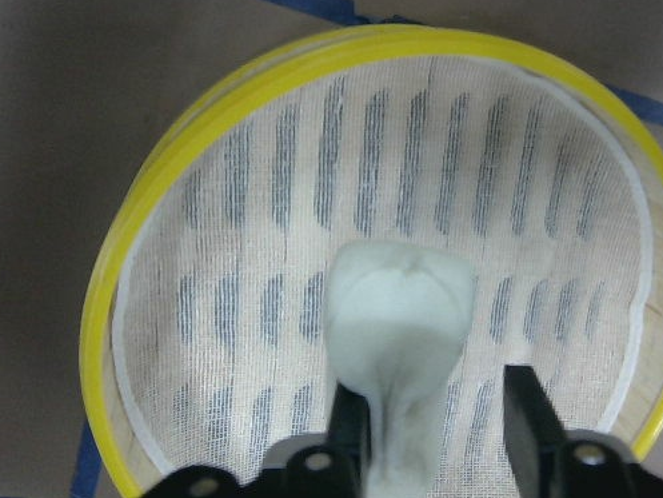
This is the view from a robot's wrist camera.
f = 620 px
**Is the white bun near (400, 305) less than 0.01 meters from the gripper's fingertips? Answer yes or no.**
no

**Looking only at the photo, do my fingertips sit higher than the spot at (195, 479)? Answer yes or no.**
yes

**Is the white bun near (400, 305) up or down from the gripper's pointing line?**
up

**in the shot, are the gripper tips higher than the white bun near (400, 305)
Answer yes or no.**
no

